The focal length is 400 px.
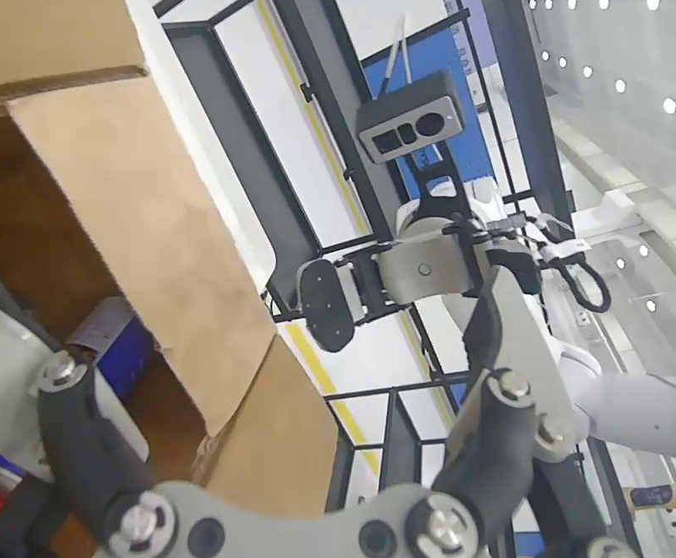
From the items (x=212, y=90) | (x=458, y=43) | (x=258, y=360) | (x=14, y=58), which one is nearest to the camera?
(x=14, y=58)

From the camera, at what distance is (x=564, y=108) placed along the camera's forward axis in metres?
5.216

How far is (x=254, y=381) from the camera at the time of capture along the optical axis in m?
0.303

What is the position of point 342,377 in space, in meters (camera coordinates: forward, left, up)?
(2.438, -0.022, -0.584)

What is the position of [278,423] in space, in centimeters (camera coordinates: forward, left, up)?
(31.1, 4.6, -11.0)

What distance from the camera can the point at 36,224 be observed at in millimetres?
313

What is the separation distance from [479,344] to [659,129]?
6.095 m

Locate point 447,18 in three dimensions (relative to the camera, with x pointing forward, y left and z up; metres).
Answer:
(2.384, -0.668, 1.573)

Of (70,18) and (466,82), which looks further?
(466,82)

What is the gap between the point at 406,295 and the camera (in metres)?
0.277

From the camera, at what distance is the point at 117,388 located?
11.39 inches

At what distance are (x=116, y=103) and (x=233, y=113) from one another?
94.2cm

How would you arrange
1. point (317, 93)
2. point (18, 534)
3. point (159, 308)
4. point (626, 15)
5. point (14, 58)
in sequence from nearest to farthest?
point (18, 534) → point (14, 58) → point (159, 308) → point (317, 93) → point (626, 15)

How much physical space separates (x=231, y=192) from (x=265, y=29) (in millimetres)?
2514

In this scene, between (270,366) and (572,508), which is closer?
(572,508)

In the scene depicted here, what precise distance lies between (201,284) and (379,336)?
2852 millimetres

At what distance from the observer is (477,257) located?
238 millimetres

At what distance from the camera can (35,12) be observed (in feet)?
0.574

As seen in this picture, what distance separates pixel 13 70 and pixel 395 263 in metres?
0.238

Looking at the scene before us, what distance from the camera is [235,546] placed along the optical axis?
0.188 feet

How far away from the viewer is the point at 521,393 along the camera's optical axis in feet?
0.266

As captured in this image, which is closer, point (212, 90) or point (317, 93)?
point (317, 93)

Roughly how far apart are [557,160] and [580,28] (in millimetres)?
5430
